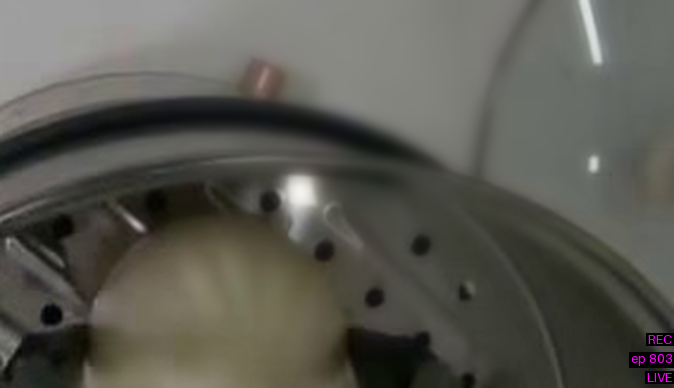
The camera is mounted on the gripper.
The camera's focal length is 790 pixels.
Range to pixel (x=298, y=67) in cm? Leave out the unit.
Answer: 39.1
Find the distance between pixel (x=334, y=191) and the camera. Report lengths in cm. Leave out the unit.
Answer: 24.6
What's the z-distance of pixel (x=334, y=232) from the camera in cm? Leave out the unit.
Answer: 24.9
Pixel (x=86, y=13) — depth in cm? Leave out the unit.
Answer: 34.7
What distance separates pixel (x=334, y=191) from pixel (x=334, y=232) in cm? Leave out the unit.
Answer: 1.3
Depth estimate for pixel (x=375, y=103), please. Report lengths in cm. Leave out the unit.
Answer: 41.0
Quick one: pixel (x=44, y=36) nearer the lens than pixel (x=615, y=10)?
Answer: Yes.
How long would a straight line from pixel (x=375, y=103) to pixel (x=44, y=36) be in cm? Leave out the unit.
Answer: 16.8
